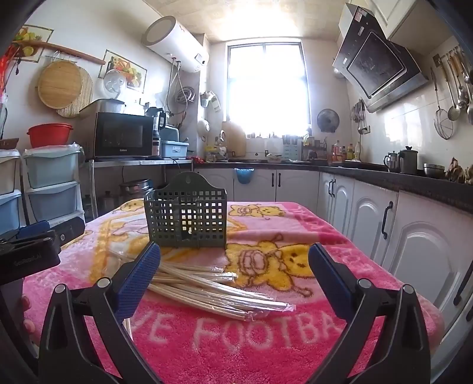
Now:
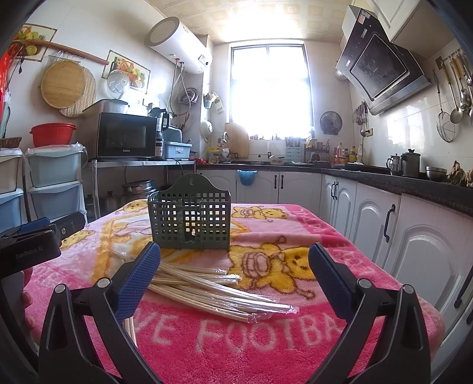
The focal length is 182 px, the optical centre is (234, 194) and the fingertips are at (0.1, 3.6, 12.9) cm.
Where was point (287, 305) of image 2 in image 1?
[283, 303]
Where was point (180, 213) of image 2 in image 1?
[176, 212]
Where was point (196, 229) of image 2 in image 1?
[193, 227]
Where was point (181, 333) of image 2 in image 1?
[177, 332]
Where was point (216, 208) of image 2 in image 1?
[212, 206]
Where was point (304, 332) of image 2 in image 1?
[302, 330]
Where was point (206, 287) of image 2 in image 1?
[203, 285]
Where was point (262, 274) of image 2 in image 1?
[258, 271]
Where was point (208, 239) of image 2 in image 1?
[205, 237]
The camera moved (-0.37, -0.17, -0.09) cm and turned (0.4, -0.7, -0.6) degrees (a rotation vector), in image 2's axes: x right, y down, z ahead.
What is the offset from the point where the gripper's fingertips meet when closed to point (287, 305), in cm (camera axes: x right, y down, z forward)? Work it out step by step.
Match in image 1: (283, 303)
Lens distortion: too large to triangulate
Depth ≈ 19.2 cm
Right of the camera ≈ 6.6 cm
Down from the camera ≈ 14.2 cm
Offset = (right, down, depth) - fingertips = (6.6, 14.2, 19.2) - (0.1, 3.6, 12.9) = (6.5, 10.6, 6.3) cm
Between the fingers? no
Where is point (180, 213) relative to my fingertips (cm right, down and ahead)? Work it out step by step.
Match in image 1: (176, 212)
Lens distortion: small
Without the rotation = (176, 212) rotated by (-0.4, 0.7, 0.6) degrees = (178, 213)
Parallax in x = 178 - 180 = -2 px, too small to triangulate
Depth ≈ 36.3 cm
Right of the camera ≈ -11.2 cm
Down from the camera ≈ 4.0 cm
Offset = (right, down, depth) - fingertips = (-11.2, 4.0, 36.3) - (0.1, 3.6, 12.9) = (-11.3, 0.4, 23.4) cm
Between the fingers? no
